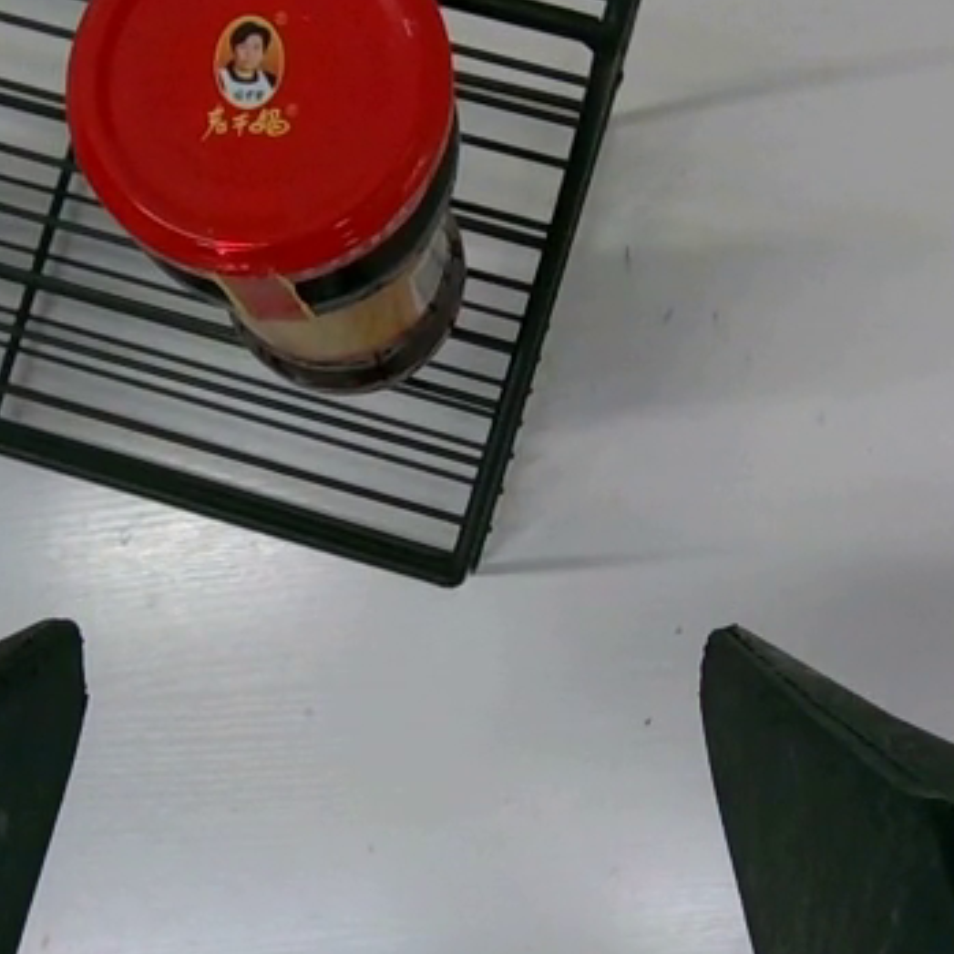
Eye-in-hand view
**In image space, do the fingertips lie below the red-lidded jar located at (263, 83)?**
Yes.

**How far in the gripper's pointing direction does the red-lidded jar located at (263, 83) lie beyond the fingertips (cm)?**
8.8 centimetres.

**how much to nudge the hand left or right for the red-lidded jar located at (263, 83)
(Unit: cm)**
Left 2.2 centimetres.

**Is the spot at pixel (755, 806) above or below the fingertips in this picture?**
Below.

